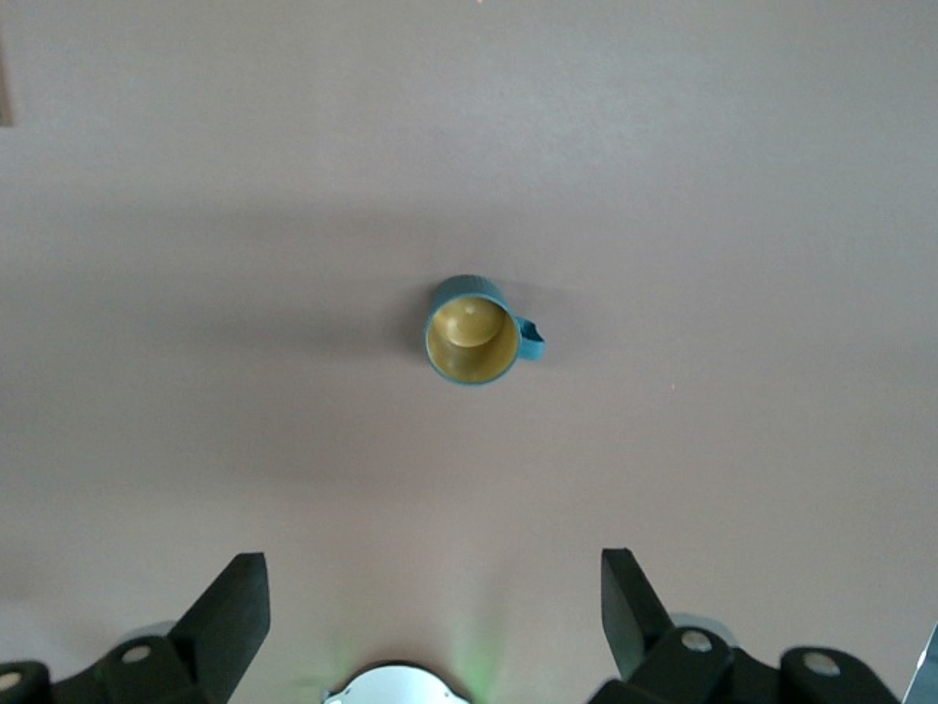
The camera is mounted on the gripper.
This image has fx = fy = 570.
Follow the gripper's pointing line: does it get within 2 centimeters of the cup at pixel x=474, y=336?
No.
